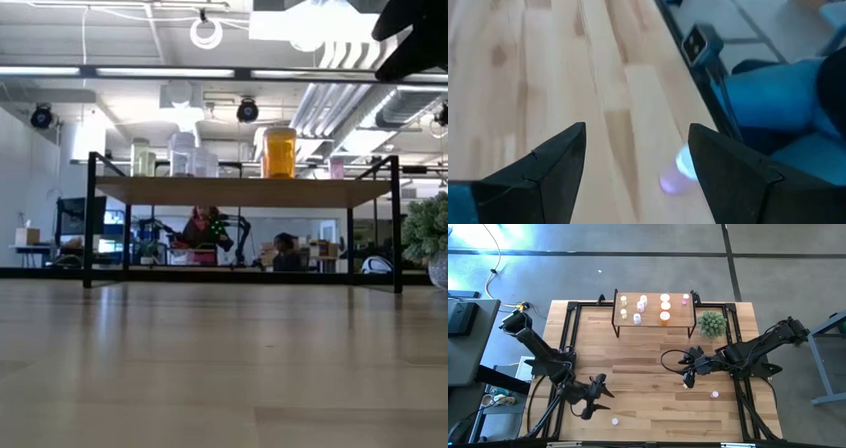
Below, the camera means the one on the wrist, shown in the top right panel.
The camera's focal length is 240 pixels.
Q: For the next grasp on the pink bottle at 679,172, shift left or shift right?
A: Right
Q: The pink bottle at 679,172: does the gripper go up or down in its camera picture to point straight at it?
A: Down
